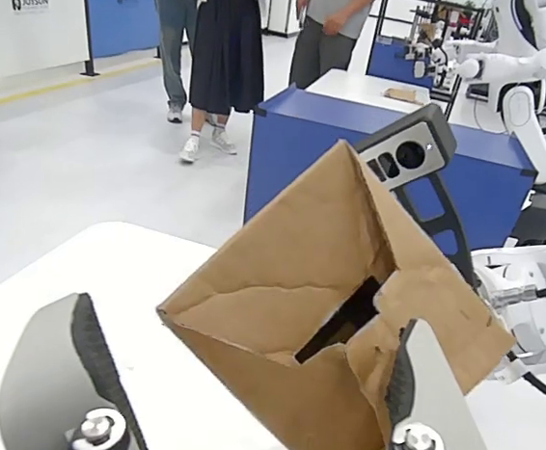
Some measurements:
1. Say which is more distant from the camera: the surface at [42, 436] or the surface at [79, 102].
surface at [79, 102]
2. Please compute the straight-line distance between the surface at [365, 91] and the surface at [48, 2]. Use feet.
9.4
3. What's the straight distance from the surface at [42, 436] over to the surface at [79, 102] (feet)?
13.4
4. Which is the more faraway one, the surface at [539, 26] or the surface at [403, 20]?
surface at [403, 20]
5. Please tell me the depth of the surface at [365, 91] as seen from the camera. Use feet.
7.7
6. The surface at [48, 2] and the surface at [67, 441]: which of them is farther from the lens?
surface at [48, 2]
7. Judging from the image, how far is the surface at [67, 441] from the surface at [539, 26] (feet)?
7.9
